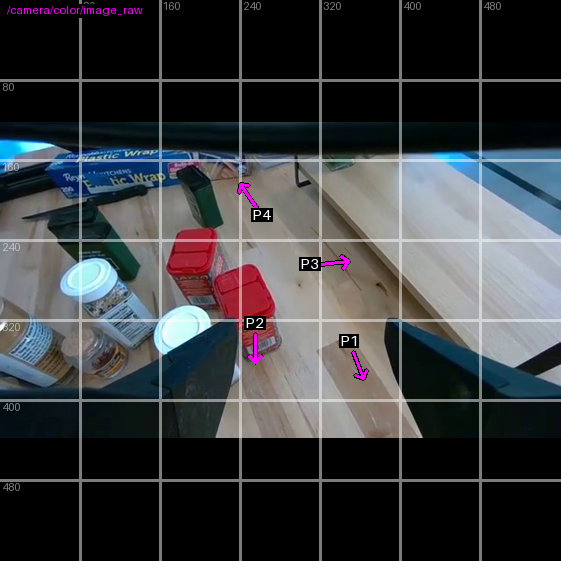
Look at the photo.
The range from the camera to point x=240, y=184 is 514 millimeters.
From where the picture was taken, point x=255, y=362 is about 310 millimeters away.
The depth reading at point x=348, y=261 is 388 millimeters.
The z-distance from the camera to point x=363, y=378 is 292 millimeters.
